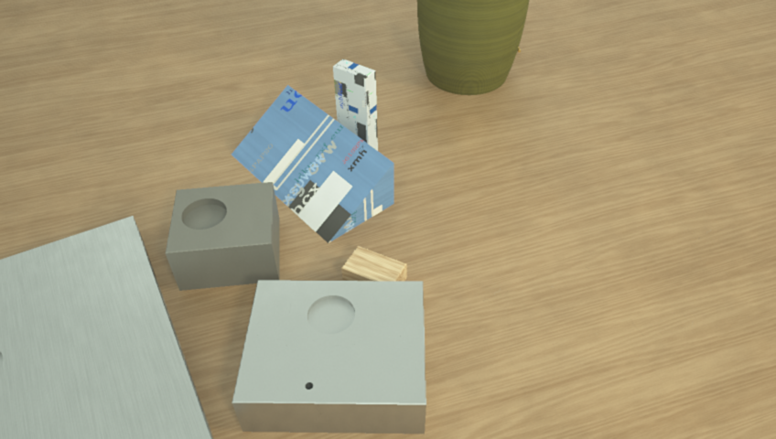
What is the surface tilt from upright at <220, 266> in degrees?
0

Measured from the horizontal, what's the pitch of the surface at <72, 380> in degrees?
0

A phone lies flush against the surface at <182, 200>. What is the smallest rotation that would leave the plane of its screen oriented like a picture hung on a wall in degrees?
90

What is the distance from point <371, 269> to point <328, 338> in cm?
6.9

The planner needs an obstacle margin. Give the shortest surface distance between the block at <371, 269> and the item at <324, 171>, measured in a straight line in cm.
2.7

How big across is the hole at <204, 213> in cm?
2.9

